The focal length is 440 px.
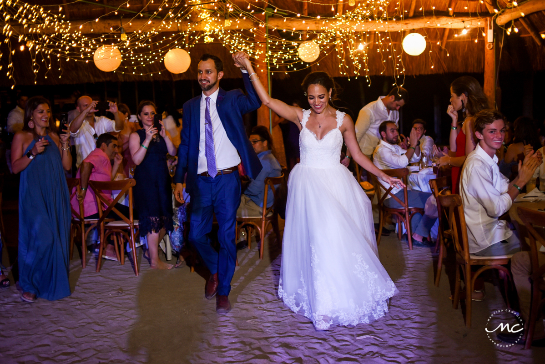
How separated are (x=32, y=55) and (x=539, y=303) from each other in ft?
28.3

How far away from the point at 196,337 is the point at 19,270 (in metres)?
1.65

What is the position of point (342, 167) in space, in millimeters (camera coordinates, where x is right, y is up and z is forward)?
(487, 103, 3080)

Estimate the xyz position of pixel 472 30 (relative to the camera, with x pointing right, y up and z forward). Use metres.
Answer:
(3.50, 2.64, 7.71)

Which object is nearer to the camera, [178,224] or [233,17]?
[178,224]

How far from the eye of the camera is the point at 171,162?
5.10 meters

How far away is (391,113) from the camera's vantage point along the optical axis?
6.26 meters

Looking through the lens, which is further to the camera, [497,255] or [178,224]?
[178,224]

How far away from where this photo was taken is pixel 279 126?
8.77m

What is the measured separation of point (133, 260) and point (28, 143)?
1302mm

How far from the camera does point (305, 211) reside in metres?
2.99

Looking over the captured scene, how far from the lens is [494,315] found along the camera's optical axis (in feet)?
9.52

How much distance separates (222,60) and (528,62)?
567cm

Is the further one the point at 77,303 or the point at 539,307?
the point at 77,303

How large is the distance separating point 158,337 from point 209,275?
3.86 feet

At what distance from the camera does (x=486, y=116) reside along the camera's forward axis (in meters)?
2.96

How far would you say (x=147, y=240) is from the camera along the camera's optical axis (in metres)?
4.09

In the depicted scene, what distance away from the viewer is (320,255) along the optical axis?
2836 mm

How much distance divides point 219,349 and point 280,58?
5.72 m

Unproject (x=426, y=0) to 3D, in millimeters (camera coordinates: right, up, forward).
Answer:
(2492, 2925, 7129)

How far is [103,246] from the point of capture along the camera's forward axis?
421 cm

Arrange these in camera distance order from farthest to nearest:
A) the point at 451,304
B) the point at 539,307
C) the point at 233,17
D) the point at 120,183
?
the point at 233,17, the point at 120,183, the point at 451,304, the point at 539,307

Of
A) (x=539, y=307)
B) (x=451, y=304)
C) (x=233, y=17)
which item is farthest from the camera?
(x=233, y=17)
